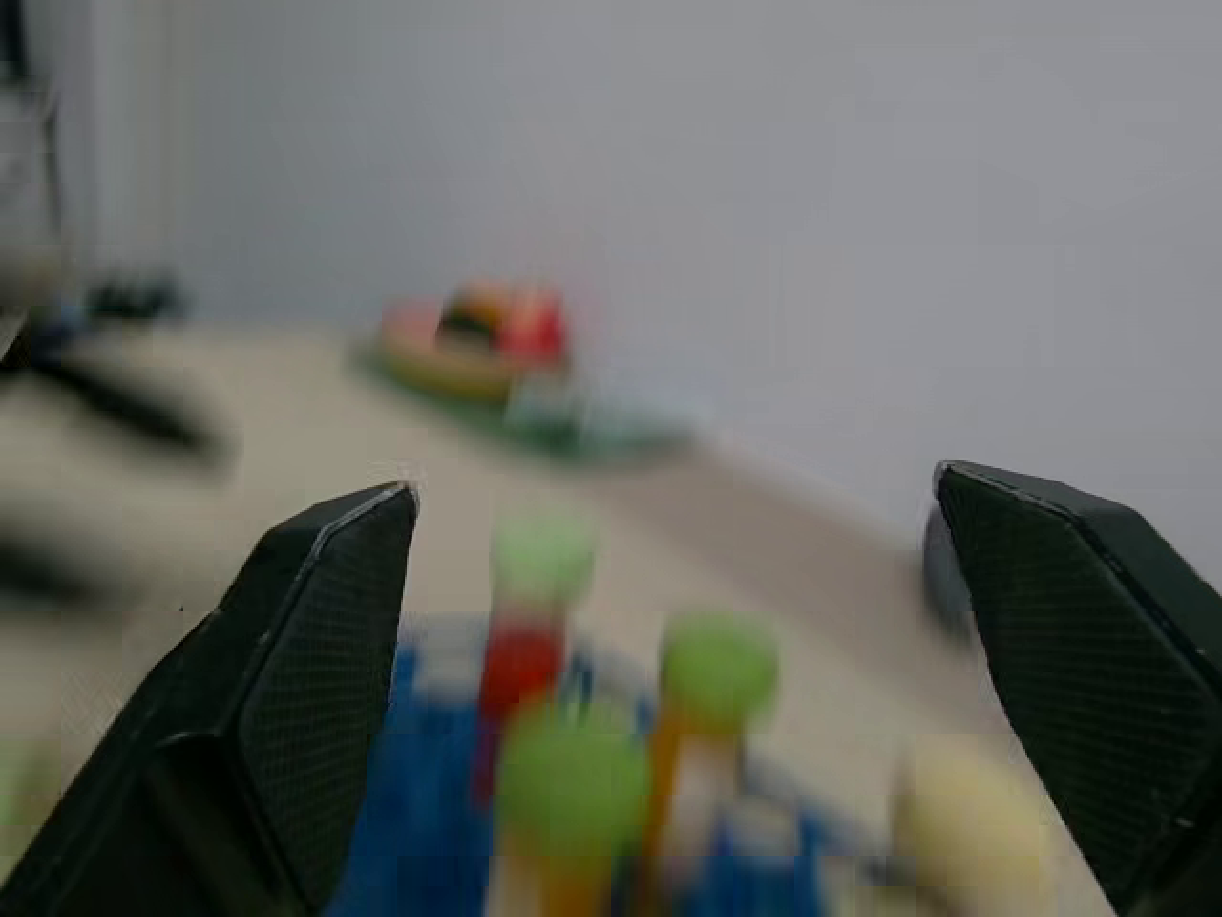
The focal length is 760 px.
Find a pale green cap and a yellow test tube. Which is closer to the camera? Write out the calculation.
Pale green cap: at (541, 553), depth ~ 24.0 cm
Yellow test tube: at (718, 660), depth ~ 20.4 cm
Compare the depths: 20.4 < 24.0
Closer: yellow test tube
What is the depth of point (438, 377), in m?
0.756
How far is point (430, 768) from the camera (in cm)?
24.0
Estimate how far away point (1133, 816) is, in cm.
6.5
